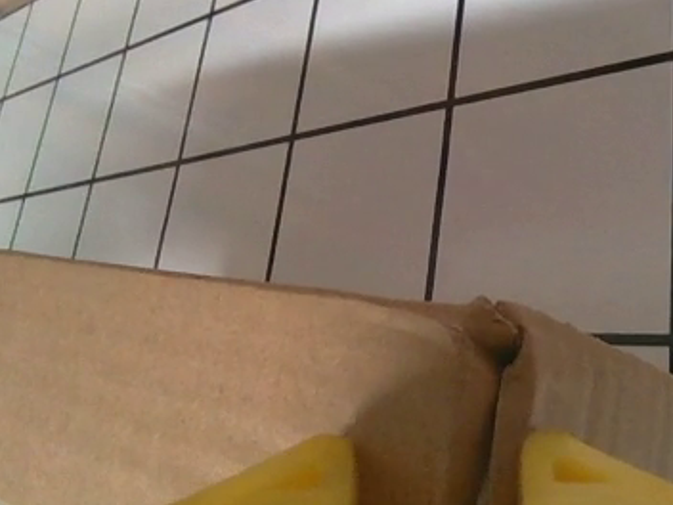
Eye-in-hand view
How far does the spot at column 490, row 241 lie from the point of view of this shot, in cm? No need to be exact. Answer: 29 centimeters
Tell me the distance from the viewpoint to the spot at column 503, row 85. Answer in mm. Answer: 301 millimeters
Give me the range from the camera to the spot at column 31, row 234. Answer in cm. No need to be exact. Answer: 57 centimeters
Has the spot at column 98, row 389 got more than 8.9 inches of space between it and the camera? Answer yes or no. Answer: no
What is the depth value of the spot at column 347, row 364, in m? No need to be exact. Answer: 0.10 meters
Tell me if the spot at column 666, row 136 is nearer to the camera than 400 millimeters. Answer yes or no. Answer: yes
